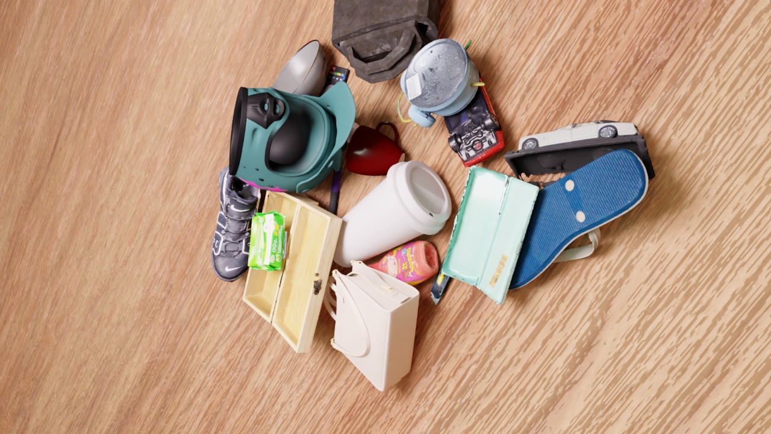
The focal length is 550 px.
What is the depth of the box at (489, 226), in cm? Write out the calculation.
Edge pixels: (506, 175), (472, 285)
Real span ≈ 17.9 cm
Apparent span = √((506 − 472)² + (285 − 175)²) = 115 px
Distance = focal length × real span ÷ apparent span = 550 × 17.9 ÷ 115 = 85.6 cm
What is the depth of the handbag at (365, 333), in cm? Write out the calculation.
Edge pixels: (374, 268), (374, 386)
Real span ≈ 20.6 cm
Apparent span = 386 − 268 = 118 px
Distance = focal length × real span ÷ apparent span = 550 × 20.6 ÷ 118 = 96.0 cm
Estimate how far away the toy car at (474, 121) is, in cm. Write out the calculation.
Edge pixels: (476, 86), (501, 149)
Real span ≈ 11.1 cm
Apparent span = √((501 − 476)² + (149 − 86)²) = 68 px
Distance = focal length × real span ÷ apparent span = 550 × 11.1 ÷ 68 = 89.8 cm
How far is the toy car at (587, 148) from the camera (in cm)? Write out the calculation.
Edge pixels: (504, 155), (650, 158)
Real span ≈ 21.2 cm
Apparent span = √((650 − 504)² + (158 − 155)²) = 146 px
Distance = focal length × real span ÷ apparent span = 550 × 21.2 ÷ 146 = 79.9 cm
